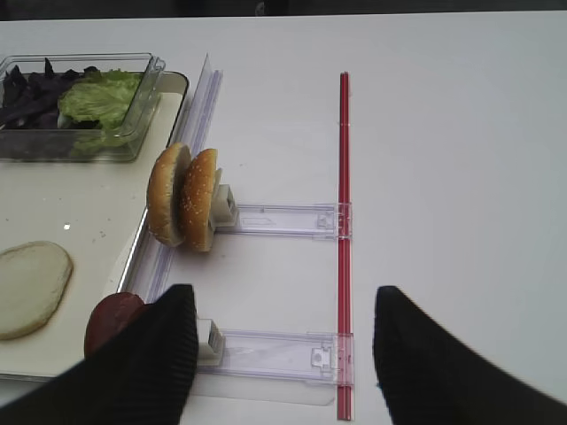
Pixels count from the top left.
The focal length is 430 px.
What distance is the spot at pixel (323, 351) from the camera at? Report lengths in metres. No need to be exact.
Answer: It's roughly 0.34 m from the lens.
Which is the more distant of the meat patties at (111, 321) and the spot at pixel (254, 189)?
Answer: My answer is the spot at pixel (254, 189).
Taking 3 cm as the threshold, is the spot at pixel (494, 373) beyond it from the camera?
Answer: Yes.
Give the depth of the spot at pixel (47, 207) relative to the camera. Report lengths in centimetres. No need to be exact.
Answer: Roughly 44 cm from the viewpoint.
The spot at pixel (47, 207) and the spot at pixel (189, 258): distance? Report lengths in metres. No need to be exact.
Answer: Estimated: 0.17 m.
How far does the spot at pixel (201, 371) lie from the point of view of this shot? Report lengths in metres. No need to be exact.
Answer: 0.09 m.
